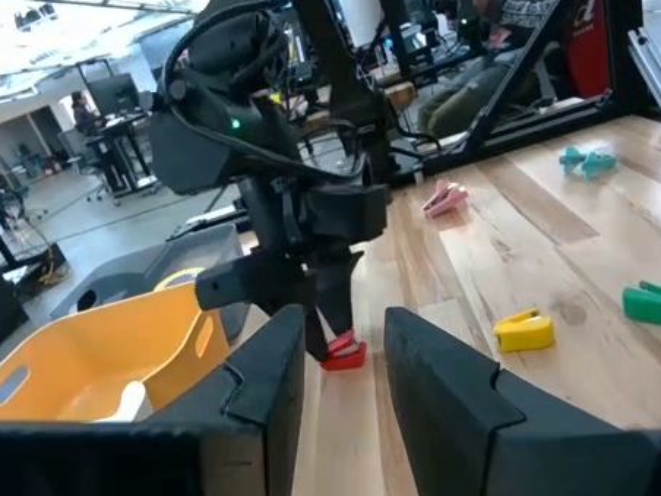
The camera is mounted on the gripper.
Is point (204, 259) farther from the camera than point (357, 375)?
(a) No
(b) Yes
b
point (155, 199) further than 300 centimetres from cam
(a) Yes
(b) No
a
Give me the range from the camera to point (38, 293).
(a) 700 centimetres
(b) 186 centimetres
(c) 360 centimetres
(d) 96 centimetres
c
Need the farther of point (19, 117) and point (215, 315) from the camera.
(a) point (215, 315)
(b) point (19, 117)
b
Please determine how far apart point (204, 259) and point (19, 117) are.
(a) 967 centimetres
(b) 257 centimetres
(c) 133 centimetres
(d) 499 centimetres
d
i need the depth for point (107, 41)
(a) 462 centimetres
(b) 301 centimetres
a
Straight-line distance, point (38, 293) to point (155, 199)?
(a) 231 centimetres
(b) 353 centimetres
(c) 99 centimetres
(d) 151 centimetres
d
